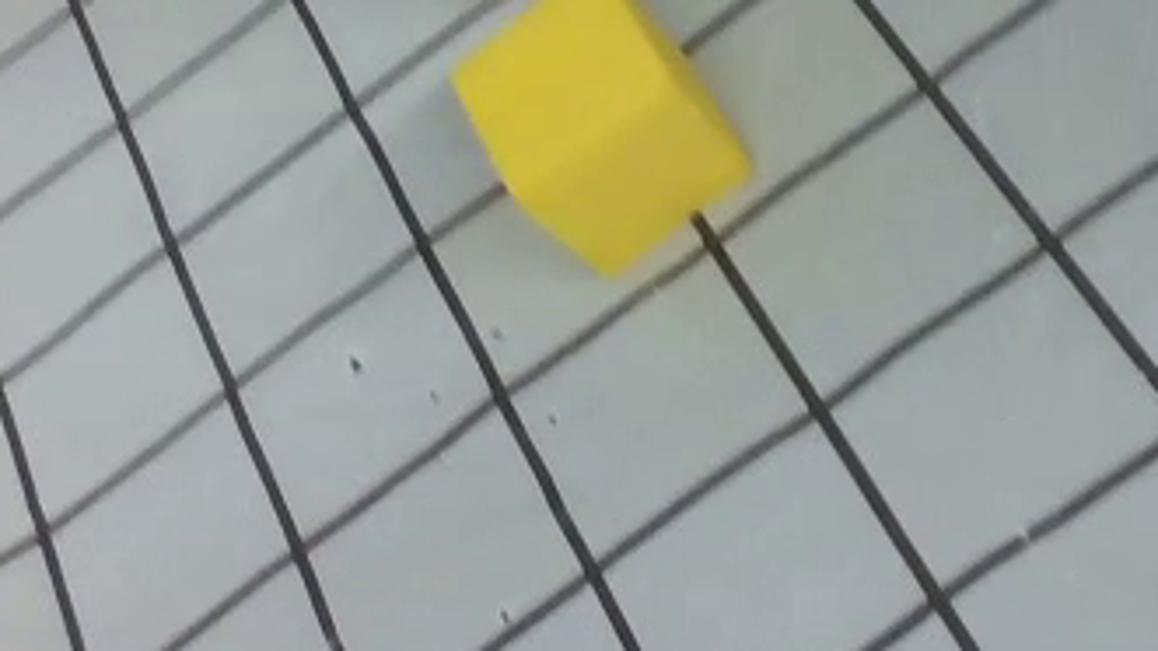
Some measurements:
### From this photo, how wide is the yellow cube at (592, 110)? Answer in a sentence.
Width-wise, the yellow cube at (592, 110) comes in at 0.040 metres.

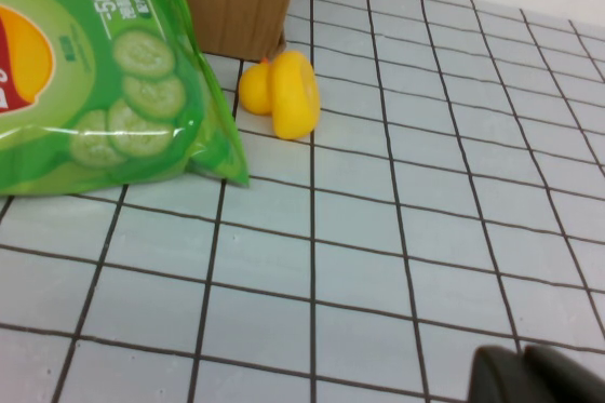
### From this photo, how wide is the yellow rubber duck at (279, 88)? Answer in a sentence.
Width-wise, the yellow rubber duck at (279, 88) comes in at 0.044 metres.

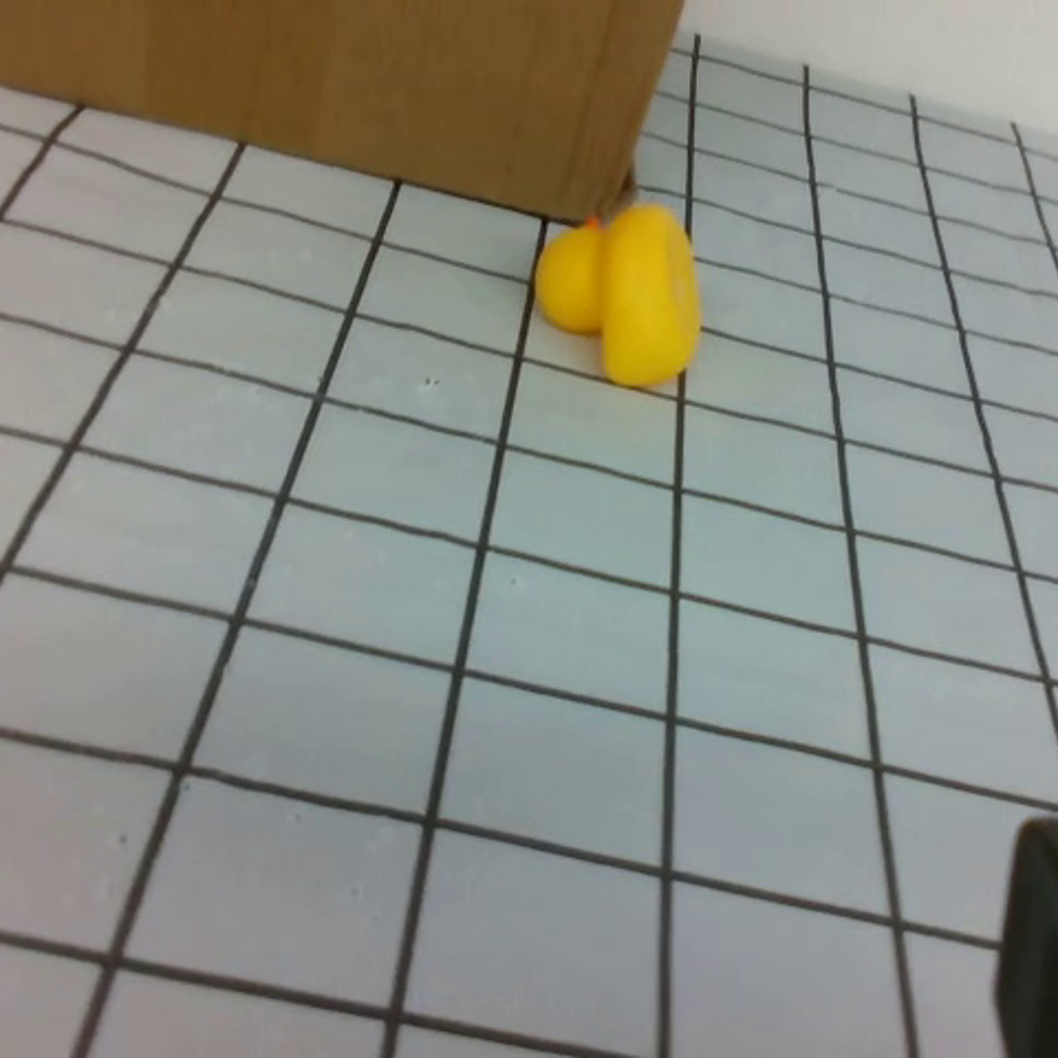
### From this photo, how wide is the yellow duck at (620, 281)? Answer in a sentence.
Width-wise, the yellow duck at (620, 281) comes in at 0.043 metres.

